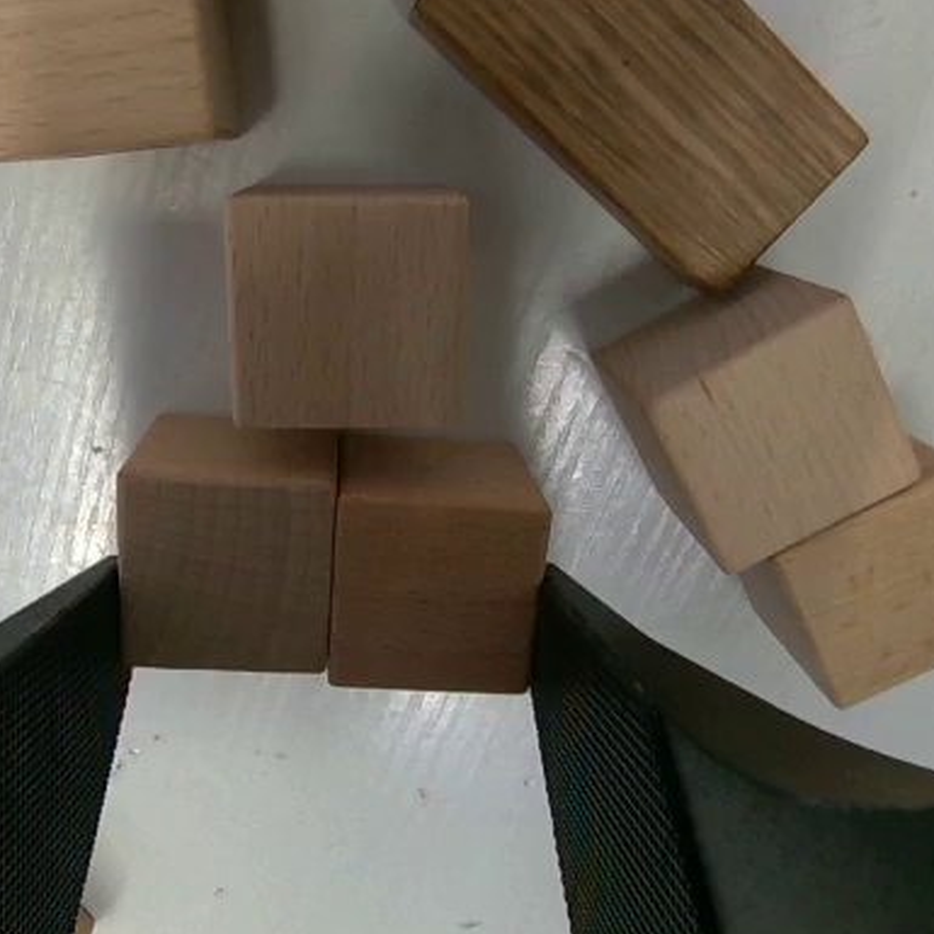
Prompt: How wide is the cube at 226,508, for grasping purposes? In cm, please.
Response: 2.9 cm

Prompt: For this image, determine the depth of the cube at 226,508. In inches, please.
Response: 5.1 in

